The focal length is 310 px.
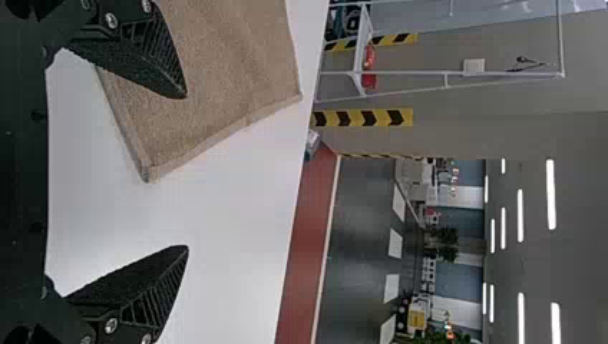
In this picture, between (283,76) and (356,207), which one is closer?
(283,76)

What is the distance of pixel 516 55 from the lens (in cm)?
194.1

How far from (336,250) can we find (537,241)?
4.953 metres

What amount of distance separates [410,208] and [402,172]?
305.2 centimetres

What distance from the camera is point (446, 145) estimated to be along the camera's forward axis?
7.941 ft

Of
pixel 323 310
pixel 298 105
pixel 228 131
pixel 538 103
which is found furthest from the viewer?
pixel 323 310

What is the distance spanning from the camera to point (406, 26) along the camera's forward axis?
2285 mm

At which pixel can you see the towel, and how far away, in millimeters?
(208, 93), 326 millimeters

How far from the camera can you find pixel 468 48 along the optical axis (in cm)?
208.0

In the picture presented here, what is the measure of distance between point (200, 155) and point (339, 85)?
7.173 ft

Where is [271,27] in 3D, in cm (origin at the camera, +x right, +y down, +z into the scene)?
(-5.2, -19.9, 43.2)

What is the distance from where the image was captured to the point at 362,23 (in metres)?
2.082

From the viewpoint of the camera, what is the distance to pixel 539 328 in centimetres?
554.1

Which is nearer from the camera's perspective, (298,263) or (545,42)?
(545,42)

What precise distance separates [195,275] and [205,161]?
0.123 meters

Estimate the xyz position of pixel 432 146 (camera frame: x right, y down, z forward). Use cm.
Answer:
(98.9, -19.0, 248.7)

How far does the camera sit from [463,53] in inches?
81.86

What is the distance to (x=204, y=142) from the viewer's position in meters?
0.317
